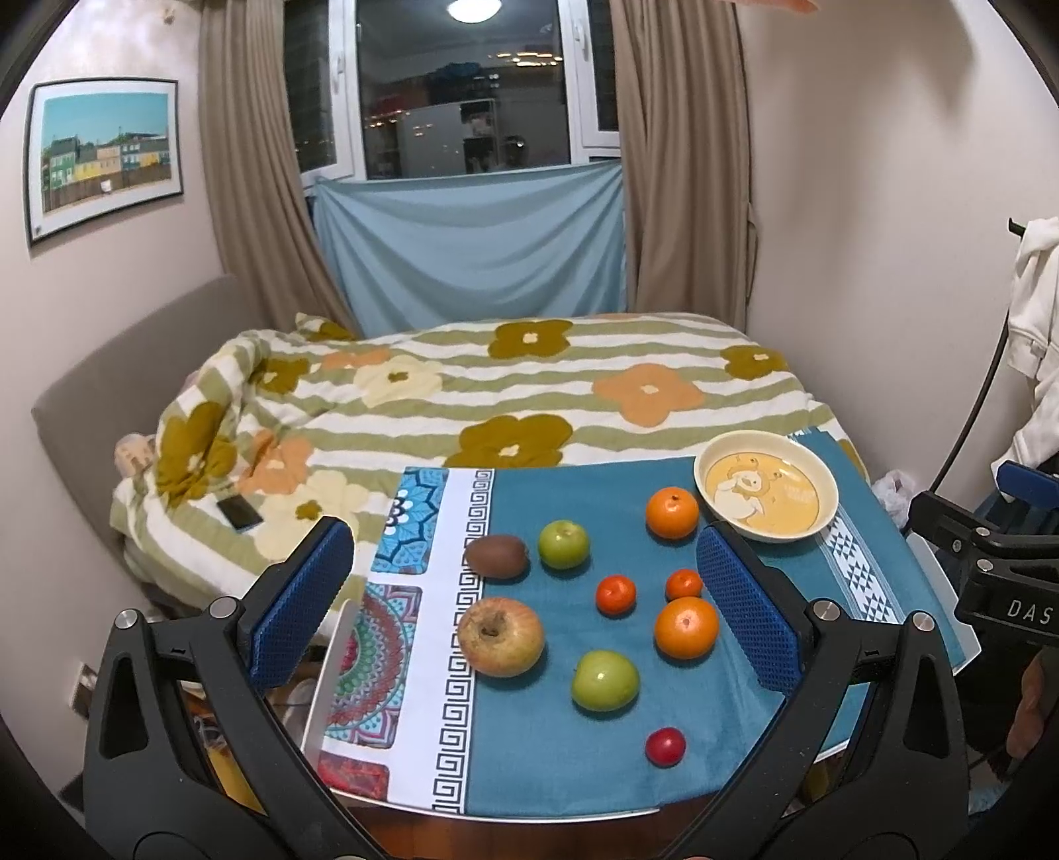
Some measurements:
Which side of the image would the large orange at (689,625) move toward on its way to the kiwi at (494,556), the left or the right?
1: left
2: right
1: left
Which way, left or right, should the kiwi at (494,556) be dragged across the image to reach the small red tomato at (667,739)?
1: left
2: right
2: right
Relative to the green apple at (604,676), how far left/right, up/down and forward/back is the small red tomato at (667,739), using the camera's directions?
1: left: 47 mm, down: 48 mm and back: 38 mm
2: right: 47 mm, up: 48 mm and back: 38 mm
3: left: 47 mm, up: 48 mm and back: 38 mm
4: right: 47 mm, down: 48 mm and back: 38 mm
4: right: 47 mm, down: 48 mm and back: 38 mm
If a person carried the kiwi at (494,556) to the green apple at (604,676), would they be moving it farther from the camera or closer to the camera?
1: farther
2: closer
2: closer
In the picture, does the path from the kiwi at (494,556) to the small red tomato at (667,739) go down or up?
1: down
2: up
1: down
